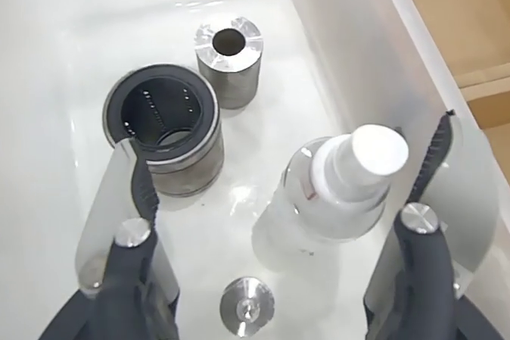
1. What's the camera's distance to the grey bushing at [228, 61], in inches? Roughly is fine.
Somewhere near 8 inches.
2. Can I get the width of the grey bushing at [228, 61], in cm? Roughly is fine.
I'd put it at 3 centimetres.
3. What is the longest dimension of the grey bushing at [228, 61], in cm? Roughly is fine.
Roughly 6 centimetres.
